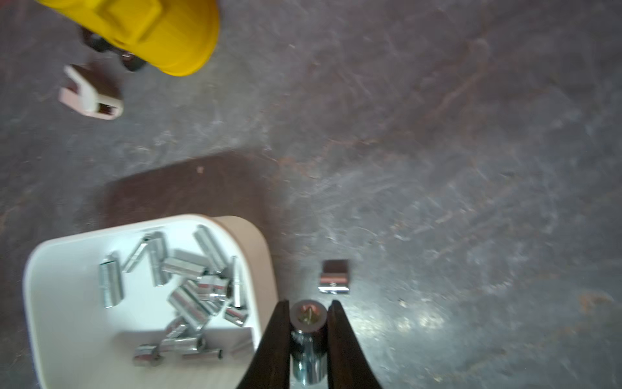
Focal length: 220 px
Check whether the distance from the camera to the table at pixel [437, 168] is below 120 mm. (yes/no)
no
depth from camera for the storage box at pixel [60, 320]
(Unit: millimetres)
227 mm
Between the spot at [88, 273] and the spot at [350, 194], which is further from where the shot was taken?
the spot at [88, 273]
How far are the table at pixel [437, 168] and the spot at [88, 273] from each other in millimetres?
385 mm
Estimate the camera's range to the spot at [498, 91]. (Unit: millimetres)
169 mm
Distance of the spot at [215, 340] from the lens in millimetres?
233 mm
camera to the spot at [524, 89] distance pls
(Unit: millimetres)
165 mm
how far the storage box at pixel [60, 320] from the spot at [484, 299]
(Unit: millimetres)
406 mm
